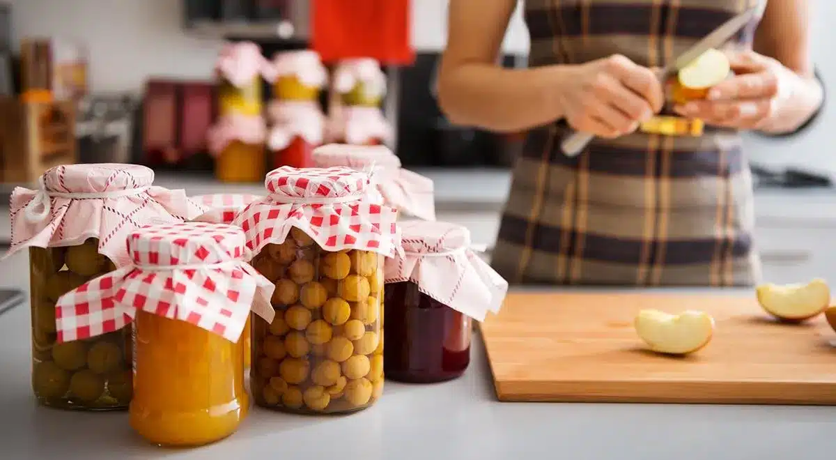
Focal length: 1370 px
### distance from the jar of dark red preserve near x=435, y=302 to the glass jar near x=76, y=256? Roughly is fine.
Just about 274 millimetres.

### Work out how far the spot at pixel x=143, y=363 is from the camera's viewpoint. Roughly is fine.
I'd say 937 millimetres.

### Estimate the camera's range to the jar of yellow plums near x=320, y=290. Roughly is fine.
That's 978 millimetres.

### i need the depth for the glass jar near x=76, y=256
Roughly is fine.
Somewhere near 989 millimetres.

